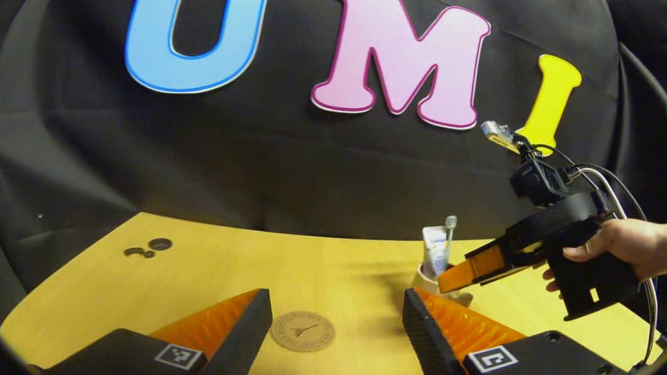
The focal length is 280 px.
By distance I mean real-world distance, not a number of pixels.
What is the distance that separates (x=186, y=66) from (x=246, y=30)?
12.8 cm

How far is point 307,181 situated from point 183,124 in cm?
28.1

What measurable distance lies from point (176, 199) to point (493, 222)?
0.793 meters

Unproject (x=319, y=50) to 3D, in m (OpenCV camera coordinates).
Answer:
(-0.026, -0.272, 0.424)

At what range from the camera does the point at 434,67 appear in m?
0.464

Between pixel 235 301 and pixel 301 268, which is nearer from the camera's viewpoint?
pixel 235 301

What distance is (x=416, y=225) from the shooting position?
62.1cm

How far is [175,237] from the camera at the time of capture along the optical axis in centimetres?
49.7

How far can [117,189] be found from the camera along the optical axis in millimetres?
485

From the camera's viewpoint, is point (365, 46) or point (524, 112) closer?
point (365, 46)

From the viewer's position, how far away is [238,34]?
0.382 meters

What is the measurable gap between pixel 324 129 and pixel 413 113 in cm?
18.0

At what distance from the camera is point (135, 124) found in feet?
1.411

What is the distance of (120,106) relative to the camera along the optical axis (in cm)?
40.3

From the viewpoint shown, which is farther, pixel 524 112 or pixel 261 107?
pixel 524 112

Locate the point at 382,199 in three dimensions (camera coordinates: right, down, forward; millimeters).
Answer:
(108, 29, 587)

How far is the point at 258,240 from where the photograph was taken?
560 millimetres

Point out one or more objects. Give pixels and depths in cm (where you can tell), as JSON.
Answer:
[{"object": "coaster", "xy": [302, 331], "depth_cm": 32.5}, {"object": "cup", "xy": [431, 269], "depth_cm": 37.0}, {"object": "black cloth wall", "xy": [307, 158], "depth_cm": 52.4}, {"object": "cable", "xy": [606, 185]}]
